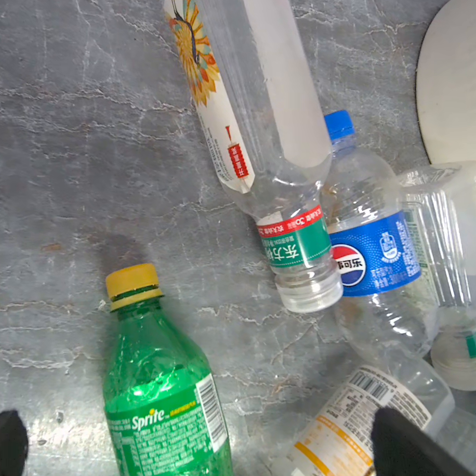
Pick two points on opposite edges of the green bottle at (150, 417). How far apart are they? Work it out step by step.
True size ≈ 5.6 cm
Edge pixels: (109, 428), (218, 401)
Size in pixels = √((218 - 109)² + (428 - 401)²) = 112 px
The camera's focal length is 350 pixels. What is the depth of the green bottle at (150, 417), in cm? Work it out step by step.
Distance = focal length · true size / size in pixels = 350 · 5.6 / 112 = 17.5 cm
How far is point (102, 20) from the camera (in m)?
0.224
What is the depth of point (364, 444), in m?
0.214
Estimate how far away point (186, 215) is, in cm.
23.7
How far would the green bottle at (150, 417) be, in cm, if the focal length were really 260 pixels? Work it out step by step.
Distance = focal length · true size / size in pixels = 260 · 5.6 / 112 = 13.0 cm
